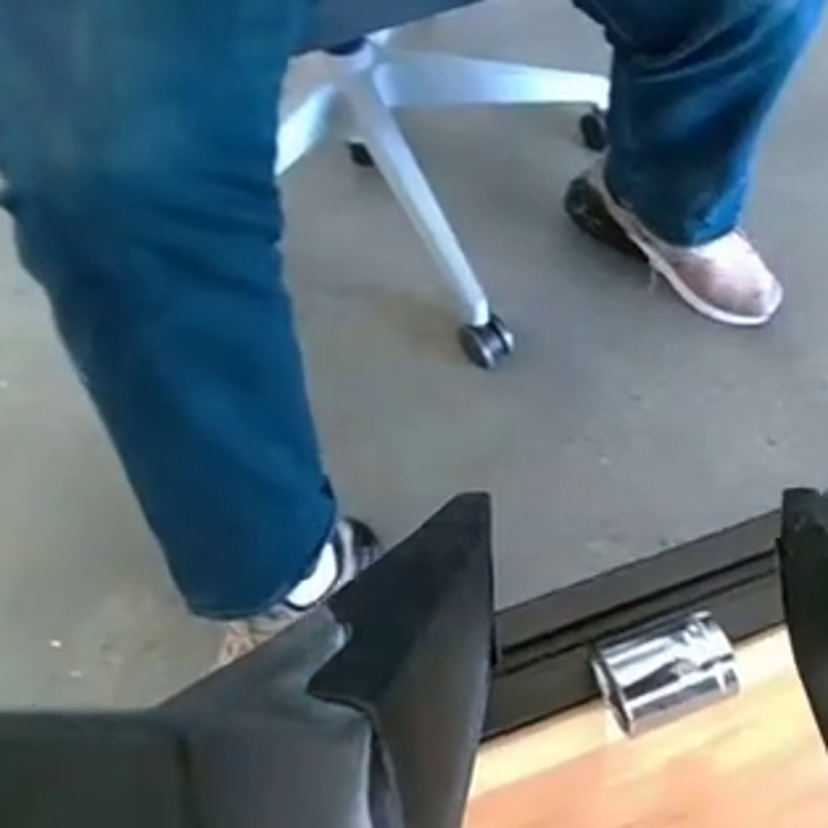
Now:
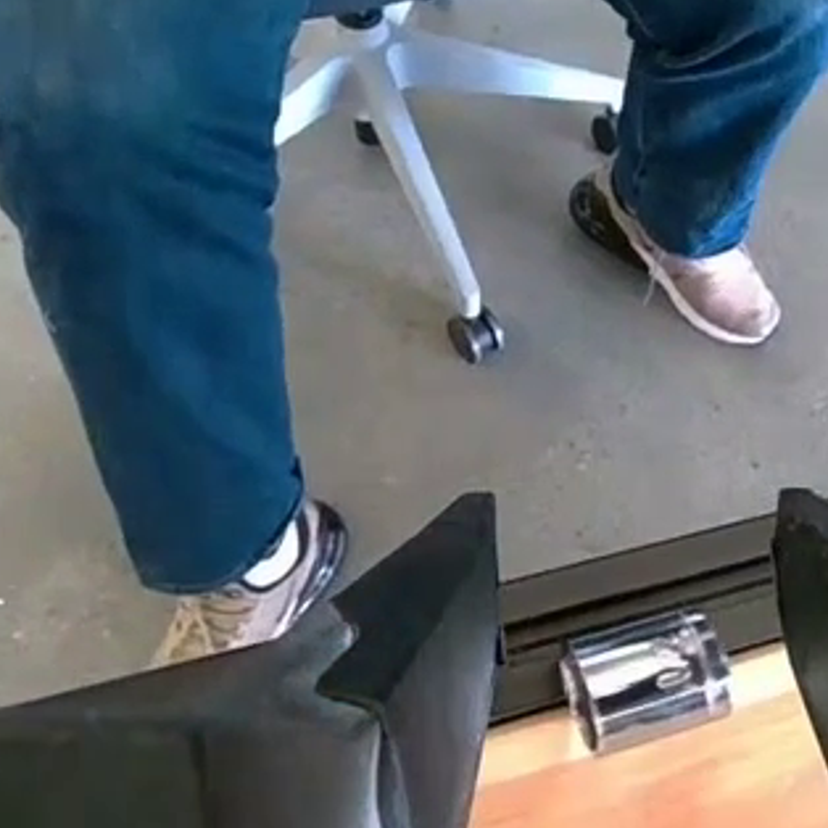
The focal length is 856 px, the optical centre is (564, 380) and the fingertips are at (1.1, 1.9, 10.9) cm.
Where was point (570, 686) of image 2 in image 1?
[602, 680]
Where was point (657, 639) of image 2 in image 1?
[673, 634]
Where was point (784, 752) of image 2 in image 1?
[788, 718]
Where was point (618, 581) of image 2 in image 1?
[640, 585]
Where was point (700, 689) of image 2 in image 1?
[710, 674]
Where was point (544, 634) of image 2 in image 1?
[578, 637]
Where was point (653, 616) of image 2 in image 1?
[669, 614]
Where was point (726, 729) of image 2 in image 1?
[737, 705]
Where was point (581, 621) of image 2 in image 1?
[609, 623]
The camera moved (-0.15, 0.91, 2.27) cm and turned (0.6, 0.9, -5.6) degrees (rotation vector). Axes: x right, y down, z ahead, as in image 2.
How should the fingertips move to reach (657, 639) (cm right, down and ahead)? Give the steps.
Match in image 1: (673, 634)
Lens distortion: small
Without the rotation = (673, 634) rotated by (-0.6, -0.9, 5.6) degrees = (634, 652)
Disparity in x = 634 - 657 = -23 px
Pixels from centre = 634 - 564 = 70 px
Depth = (focal length * move right - pixels from centre * move ahead) / disparity = (856 * (-0.15) - 70 * 2.27) / (-23) = (-128.4 - 158.9) / (-23) = -287.3 / (-23) = 12.5 cm
Right of the camera = (x - centre x) * depth / focal length = (657 - 564) * 12.5 / 856 = 1.4 cm
Down from the camera = (y - centre y) * depth / focal length = (639 - 380) * 12.5 / 856 = 3.8 cm
From the fingertips = (right, down, depth) - fingertips = (1.4, 3.8, 12.5) - (1.1, 1.9, 10.9) = (0.3, 1.9, 1.6) cm
Would closing now pinch that exact spot? no
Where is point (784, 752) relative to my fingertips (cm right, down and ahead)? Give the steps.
Match in image 1: (788, 718)
Lens distortion: small
Without the rotation = (788, 718) rotated by (-0.6, -0.9, 5.6) degrees = (740, 747)
Disparity in x = 740 - 784 = -44 px
Pixels from centre = 740 - 564 = 176 px
Depth = (focal length * move right - pixels from centre * move ahead) / disparity = (856 * (-0.15) - 176 * 2.27) / (-44) = (-128.4 - 399.52) / (-44) = -527.92 / (-44) = 12.0 cm
Right of the camera = (x - centre x) * depth / focal length = (784 - 564) * 12.0 / 856 = 3.1 cm
Down from the camera = (y - centre y) * depth / focal length = (752 - 380) * 12.0 / 856 = 5.2 cm
From the fingertips = (right, down, depth) - fingertips = (3.1, 5.2, 12.0) - (1.1, 1.9, 10.9) = (2.0, 3.3, 1.1) cm
Would closing now pinch that exact spot? no
